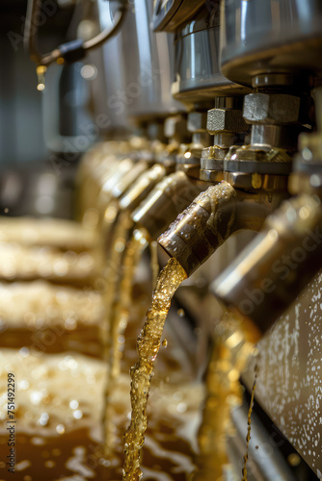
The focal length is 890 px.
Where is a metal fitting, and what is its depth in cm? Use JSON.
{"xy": [215, 222], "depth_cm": 57.5}
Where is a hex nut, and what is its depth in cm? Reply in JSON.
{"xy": [271, 109], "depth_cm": 55.9}
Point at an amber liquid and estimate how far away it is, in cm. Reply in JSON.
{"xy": [120, 330], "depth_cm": 94.7}
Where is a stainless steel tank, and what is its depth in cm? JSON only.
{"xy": [201, 59], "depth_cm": 64.1}
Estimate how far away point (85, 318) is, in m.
1.219
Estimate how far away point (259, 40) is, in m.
0.521
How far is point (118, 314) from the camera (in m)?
0.960
